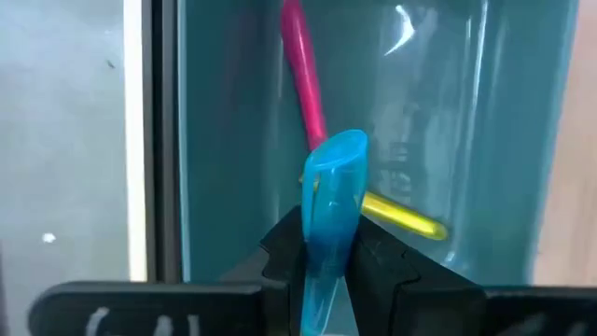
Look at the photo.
Q: Which is the closer of the two, the light blue marker @ (329, 224) or the pink marker @ (305, 76)?
A: The light blue marker
Q: Which is the closer of the two, the point at (49, 170) or the yellow marker @ (401, 215)?
A: The yellow marker @ (401, 215)
Q: Which is the closer of the two, the point at (492, 162) or the point at (414, 308)?
A: The point at (414, 308)
Q: Which is the closer of the two, the point at (482, 54) or the point at (364, 152)?
A: The point at (364, 152)
Q: Tell me if the point at (312, 109) is nearer to the camera than 100 mm.
A: No
Q: For this image, determine the depth of the point at (145, 35).
A: Approx. 177 mm
